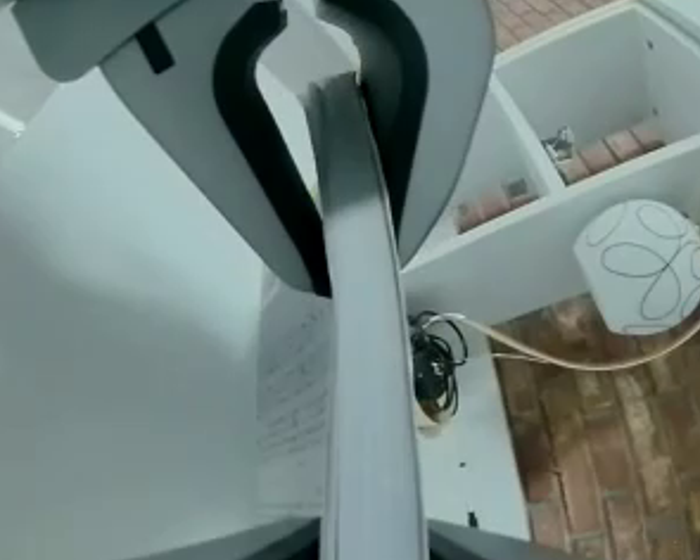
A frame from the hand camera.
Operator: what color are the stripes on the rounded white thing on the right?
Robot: no stripes, it has dark loopy outlines
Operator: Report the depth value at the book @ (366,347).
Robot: ~102 mm
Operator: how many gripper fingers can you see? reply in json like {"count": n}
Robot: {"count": 2}
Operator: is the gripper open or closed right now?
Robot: closed on something
